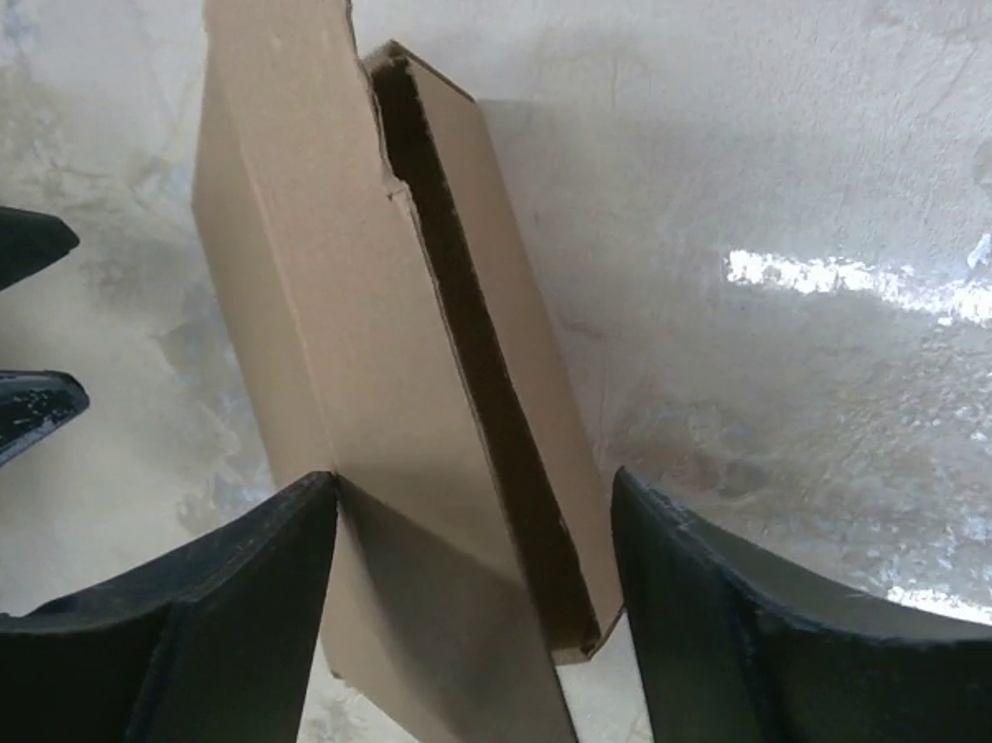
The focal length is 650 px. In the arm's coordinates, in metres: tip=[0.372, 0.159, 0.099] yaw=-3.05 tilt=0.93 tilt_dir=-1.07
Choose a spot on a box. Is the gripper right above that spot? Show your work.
Box: pixel (386, 317)
Going straight down, the gripper lands at: (471, 483)
Error right in the picture ≈ -0.005 m
Error up in the picture ≈ 0.036 m
Picture right, in the arm's axes = (cos(yaw), sin(yaw)) = (cos(-3.05), sin(-3.05)) = (-0.996, -0.091)
Picture up, in the arm's axes = (-sin(yaw), cos(yaw)) = (0.091, -0.996)
Move = error right × picture right + error up × picture up = -0.005 × (-0.996, -0.091) + 0.036 × (0.091, -0.996) = (0.008, -0.035) m
Goal = tip + move = (0.372, 0.159) + (0.008, -0.035) = (0.380, 0.124) m
Length of the move = √(0.008² + (-0.035)²) = 0.036 m
Lined up (within 0.02 m)? 0.036 ≥ 0.02, so no
